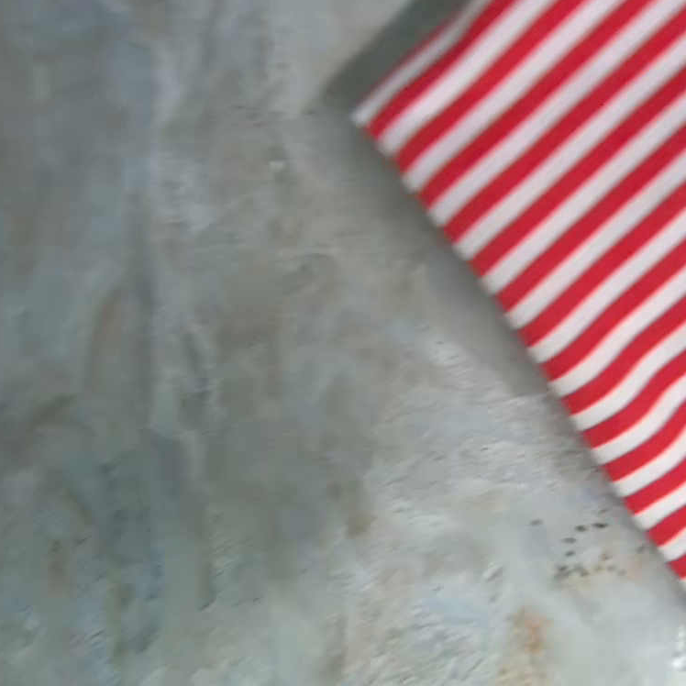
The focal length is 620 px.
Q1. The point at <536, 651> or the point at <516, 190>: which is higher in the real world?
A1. the point at <516, 190>

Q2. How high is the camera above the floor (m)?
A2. 0.174 m

